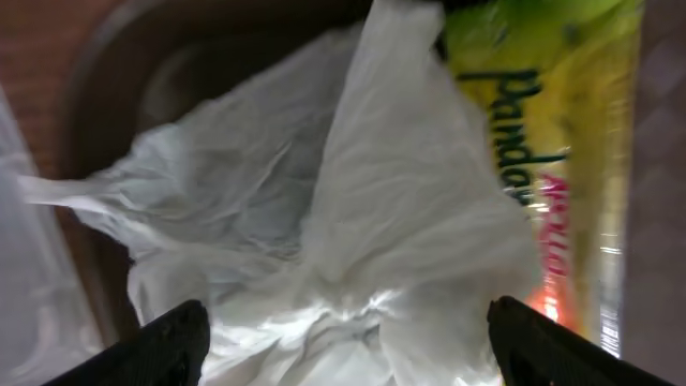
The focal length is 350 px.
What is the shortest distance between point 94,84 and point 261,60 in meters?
0.055

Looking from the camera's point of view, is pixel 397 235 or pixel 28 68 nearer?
pixel 397 235

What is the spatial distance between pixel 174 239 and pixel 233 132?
37 millimetres

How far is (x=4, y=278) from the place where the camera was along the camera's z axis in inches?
4.98

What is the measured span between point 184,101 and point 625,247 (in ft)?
0.496

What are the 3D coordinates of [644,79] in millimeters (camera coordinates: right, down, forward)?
(90, -34, 104)

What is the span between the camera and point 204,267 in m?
0.103

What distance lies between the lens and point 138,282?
10.3 cm

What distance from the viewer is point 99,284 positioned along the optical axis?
12.4cm

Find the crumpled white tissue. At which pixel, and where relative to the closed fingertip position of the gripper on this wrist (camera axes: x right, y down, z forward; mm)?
[323,236], offset (-5, -22, -1)

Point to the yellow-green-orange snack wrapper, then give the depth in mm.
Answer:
(547, 140), 96 mm

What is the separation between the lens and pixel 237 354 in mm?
105

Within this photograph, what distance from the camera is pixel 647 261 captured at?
0.375 ft

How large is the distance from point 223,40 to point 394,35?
2.17 inches

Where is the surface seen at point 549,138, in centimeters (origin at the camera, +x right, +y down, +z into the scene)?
(5.6, -1.5, 9.6)

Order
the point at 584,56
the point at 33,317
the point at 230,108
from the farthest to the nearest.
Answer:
the point at 33,317 → the point at 230,108 → the point at 584,56

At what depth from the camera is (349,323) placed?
3.99 inches

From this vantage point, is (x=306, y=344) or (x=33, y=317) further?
(x=33, y=317)

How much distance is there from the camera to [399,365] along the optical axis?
0.309 ft
